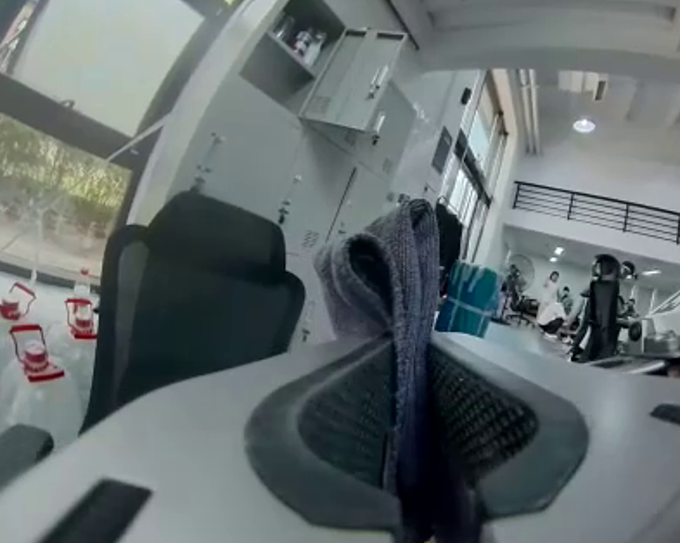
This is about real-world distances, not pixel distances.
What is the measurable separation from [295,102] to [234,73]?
297 millimetres

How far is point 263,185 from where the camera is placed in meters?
0.826

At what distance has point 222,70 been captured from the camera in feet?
2.058

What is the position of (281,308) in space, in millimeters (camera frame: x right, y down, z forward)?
(-174, 111, 815)

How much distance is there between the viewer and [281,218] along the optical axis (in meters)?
0.924

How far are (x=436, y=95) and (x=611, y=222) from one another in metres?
5.829

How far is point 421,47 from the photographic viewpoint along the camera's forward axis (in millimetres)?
1546

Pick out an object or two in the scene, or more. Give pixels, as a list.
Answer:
- folded grey-blue cloth [407,322]

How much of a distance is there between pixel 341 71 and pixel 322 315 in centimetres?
103.6

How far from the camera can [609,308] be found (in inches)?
45.67

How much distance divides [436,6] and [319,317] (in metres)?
2.301

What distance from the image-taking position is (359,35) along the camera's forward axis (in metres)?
0.738

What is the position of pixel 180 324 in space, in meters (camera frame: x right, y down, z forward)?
(-0.410, 0.147, 0.677)

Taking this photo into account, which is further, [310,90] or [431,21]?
[431,21]

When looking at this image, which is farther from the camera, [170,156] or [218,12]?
[218,12]

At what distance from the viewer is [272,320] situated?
2.617 ft

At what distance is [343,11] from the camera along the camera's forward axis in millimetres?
1089

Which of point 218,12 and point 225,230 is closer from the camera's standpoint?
point 225,230
